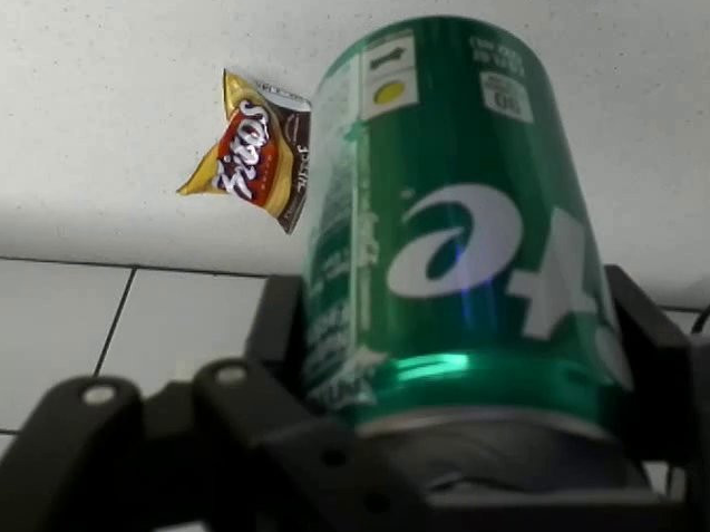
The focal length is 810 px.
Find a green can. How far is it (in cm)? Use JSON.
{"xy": [458, 309], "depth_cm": 12.7}
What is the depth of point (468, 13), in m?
0.60
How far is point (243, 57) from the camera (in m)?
0.65
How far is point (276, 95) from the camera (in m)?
0.66
